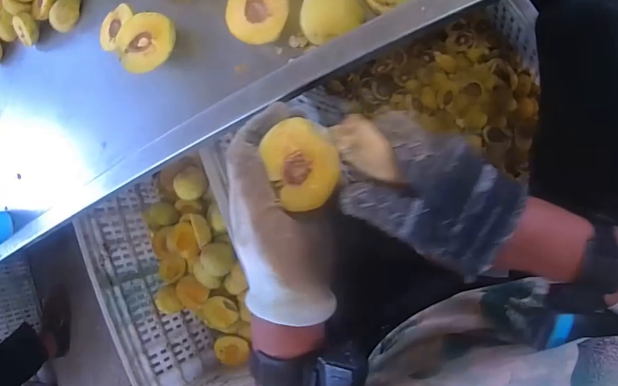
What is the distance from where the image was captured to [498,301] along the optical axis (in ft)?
1.105

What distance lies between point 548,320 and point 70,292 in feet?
3.909

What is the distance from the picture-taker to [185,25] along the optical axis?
0.467 m

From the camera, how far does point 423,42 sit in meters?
0.692

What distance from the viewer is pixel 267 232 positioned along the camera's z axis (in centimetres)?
28.3

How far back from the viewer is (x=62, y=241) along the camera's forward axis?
104.4cm

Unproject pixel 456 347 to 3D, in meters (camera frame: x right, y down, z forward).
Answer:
(0.122, 0.128, 0.324)

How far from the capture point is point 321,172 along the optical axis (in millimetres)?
321

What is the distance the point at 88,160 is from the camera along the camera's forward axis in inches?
21.11

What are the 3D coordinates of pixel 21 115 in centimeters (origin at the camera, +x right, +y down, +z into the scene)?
(-49.4, -13.0, 61.4)

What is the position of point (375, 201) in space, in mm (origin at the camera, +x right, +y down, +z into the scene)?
(41, 5, 263)

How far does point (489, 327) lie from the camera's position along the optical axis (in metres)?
0.321

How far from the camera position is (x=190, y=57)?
0.462 m

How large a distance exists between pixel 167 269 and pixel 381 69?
21.93 inches

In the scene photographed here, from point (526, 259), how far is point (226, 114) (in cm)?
28.3
